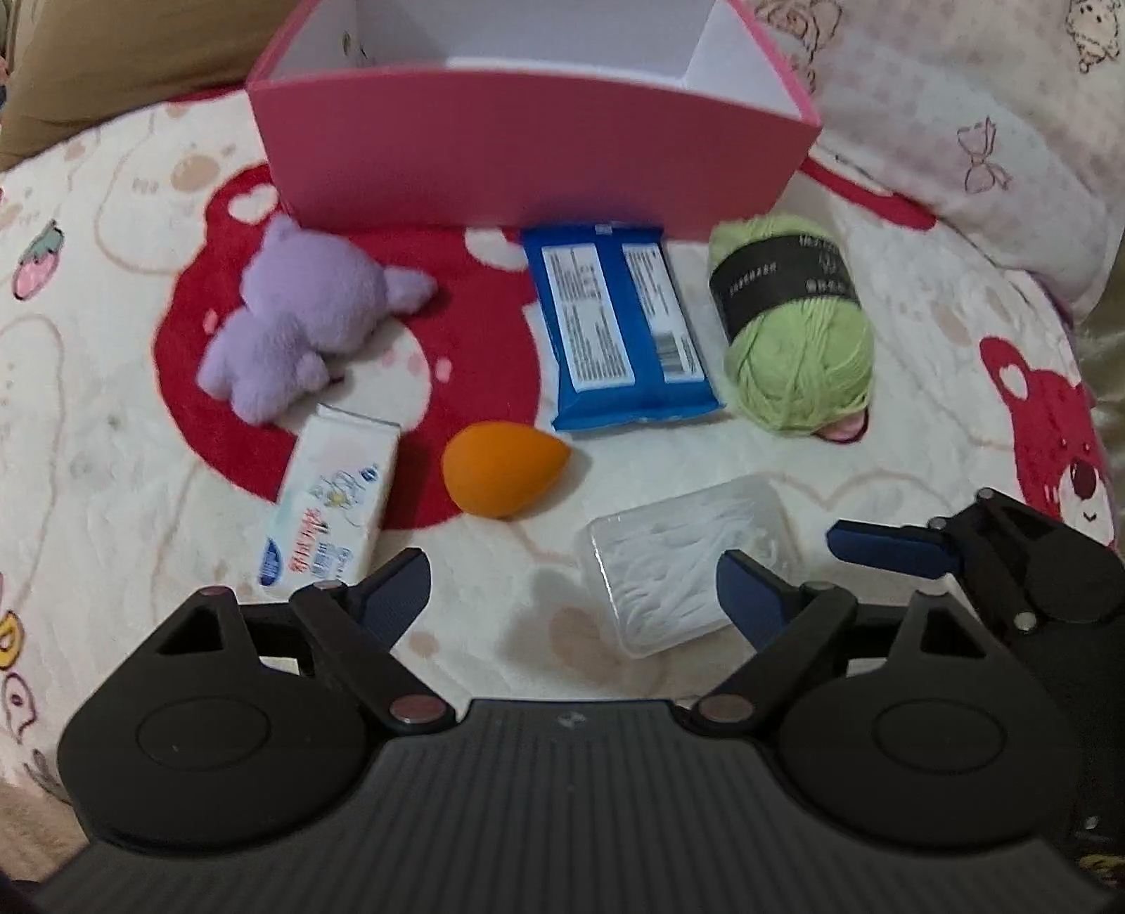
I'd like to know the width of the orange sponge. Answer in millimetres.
49
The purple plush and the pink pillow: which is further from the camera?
pink pillow
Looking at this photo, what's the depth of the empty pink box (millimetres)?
219
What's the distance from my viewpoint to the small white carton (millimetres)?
194
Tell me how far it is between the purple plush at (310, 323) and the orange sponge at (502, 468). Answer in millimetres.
107
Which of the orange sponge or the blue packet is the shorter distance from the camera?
orange sponge
